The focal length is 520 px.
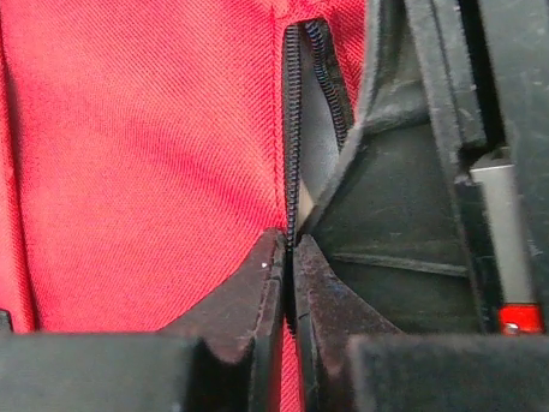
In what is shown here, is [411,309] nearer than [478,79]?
No

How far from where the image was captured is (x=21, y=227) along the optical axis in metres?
0.210

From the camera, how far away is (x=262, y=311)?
89 mm

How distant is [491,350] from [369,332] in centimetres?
4.7

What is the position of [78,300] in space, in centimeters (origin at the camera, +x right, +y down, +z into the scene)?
(-7.7, 3.7, 21.0)

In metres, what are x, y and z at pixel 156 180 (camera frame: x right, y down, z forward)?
(-0.042, -0.009, 0.186)

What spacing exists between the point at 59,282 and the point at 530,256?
0.178m

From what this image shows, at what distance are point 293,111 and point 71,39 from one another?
0.092 meters

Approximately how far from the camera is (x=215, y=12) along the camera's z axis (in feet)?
0.551

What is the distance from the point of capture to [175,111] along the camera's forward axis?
0.582 ft

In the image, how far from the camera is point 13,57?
0.199m

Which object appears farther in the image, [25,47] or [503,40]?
[25,47]

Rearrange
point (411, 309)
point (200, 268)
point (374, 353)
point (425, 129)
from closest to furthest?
point (374, 353) < point (425, 129) < point (411, 309) < point (200, 268)

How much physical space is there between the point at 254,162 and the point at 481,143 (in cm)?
8.5

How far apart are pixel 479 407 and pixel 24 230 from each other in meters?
0.213

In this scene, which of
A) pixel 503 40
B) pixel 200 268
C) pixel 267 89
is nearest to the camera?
pixel 503 40

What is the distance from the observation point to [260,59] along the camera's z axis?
0.165 meters

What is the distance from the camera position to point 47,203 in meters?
0.206

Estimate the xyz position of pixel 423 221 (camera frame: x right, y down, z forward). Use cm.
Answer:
(3.7, 0.4, 12.7)

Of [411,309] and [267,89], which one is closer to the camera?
[411,309]

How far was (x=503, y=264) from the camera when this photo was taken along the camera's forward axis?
98mm

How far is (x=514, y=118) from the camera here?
0.086m

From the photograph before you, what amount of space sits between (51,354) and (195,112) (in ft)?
0.484
